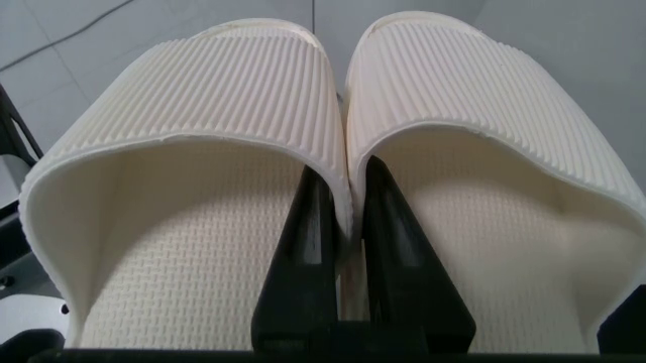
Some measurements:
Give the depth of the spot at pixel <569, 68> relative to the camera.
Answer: Around 339 mm.
